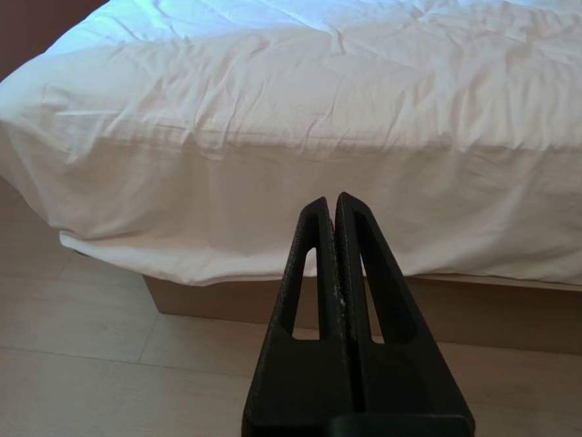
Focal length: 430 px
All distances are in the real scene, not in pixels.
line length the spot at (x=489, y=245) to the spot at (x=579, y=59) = 307 millimetres
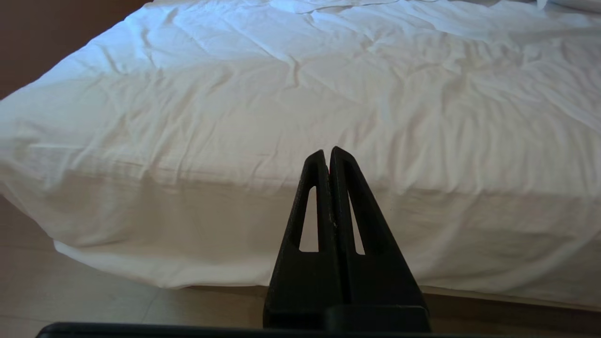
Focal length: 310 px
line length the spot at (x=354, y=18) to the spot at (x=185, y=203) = 613 millimetres
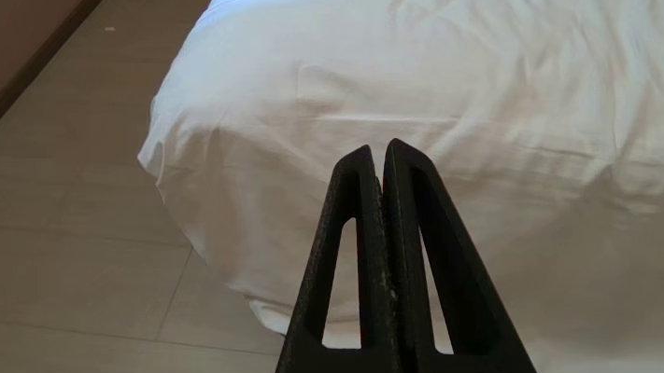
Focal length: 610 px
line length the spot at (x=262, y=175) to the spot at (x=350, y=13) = 168 millimetres
